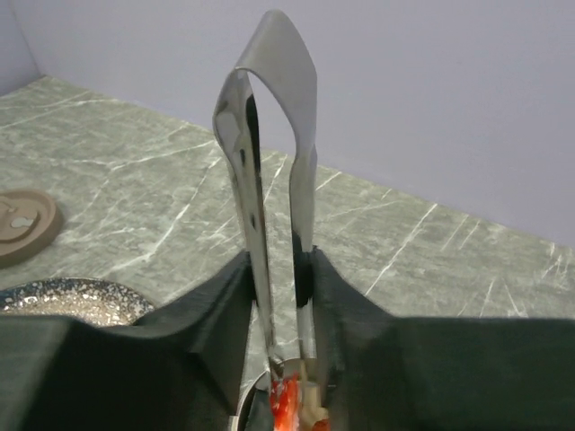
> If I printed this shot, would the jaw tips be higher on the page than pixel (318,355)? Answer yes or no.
Yes.
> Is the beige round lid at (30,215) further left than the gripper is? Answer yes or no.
Yes.
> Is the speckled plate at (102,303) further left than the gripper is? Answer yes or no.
Yes.
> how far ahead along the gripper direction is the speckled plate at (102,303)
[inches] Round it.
3 in.
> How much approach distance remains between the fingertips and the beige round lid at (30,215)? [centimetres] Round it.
19 cm.
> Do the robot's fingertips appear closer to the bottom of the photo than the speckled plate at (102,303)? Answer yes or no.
No.
